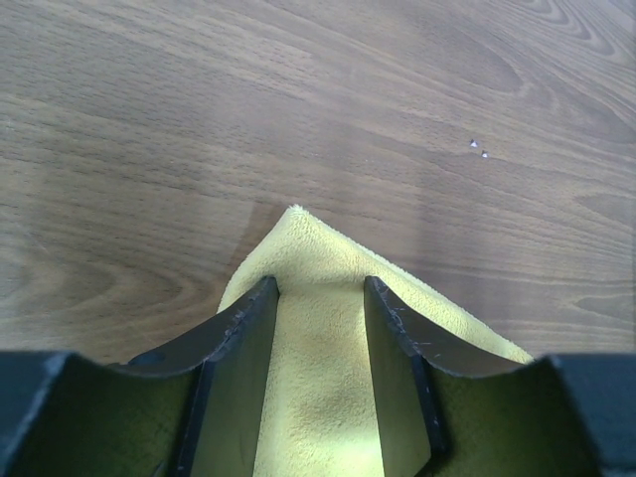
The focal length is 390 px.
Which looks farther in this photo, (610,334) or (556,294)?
(610,334)

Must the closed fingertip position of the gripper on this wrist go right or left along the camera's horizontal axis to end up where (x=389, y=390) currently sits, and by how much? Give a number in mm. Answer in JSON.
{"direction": "right", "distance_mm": 19}

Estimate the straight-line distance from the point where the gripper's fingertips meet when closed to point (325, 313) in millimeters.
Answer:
17

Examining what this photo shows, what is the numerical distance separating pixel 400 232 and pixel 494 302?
78 mm

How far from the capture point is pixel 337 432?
155mm

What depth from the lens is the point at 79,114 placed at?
13.1 cm

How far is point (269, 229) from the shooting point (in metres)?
0.160

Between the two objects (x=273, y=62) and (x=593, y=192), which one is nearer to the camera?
(x=273, y=62)

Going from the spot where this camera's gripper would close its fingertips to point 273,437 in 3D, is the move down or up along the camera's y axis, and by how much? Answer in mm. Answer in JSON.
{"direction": "down", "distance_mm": 59}

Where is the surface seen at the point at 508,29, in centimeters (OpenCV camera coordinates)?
(12.2, -13.6, 25.1)

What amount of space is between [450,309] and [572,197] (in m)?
0.151

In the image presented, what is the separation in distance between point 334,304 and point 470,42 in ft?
0.600

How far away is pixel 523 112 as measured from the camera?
25.1 centimetres

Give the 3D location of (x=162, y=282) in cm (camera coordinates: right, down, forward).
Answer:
(-5.7, 1.6, 13.8)

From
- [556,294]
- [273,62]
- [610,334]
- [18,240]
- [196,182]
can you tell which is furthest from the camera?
[610,334]

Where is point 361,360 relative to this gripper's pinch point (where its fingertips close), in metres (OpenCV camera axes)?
(0.019, 0.034, 0.012)

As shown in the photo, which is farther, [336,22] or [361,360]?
[336,22]

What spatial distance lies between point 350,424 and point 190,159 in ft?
0.405

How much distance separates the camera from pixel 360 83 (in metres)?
0.189

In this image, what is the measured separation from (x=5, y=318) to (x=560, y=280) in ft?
0.953

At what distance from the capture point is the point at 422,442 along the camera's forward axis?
0.067 meters

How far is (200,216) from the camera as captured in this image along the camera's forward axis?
5.77 inches

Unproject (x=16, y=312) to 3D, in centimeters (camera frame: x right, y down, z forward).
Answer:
(-9.4, 2.3, 11.7)

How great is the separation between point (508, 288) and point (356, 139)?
129 millimetres

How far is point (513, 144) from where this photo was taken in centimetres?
24.2

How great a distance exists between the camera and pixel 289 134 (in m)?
0.168

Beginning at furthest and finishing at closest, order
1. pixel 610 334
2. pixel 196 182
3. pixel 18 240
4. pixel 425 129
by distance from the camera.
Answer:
pixel 610 334
pixel 425 129
pixel 196 182
pixel 18 240
